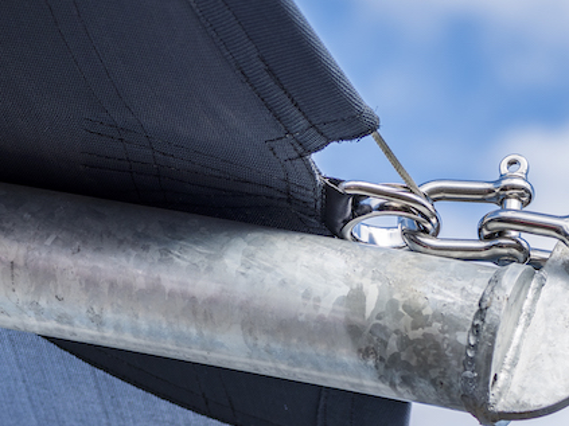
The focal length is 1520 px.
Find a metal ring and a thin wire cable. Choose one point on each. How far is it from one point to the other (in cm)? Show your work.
Metal ring: pixel (386, 208), depth ≈ 71.3 cm
Thin wire cable: pixel (397, 164), depth ≈ 71.4 cm
Offset across the image ≈ 2.1 cm
Depth offset = 71.4 - 71.3 = 0.1 cm
Straight-line distance = √(offset across the image² + depth offset²) = √(2.1² + 0.1²) = 2.1 cm
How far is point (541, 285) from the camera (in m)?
0.674
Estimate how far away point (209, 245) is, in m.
0.692
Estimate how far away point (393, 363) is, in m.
0.658
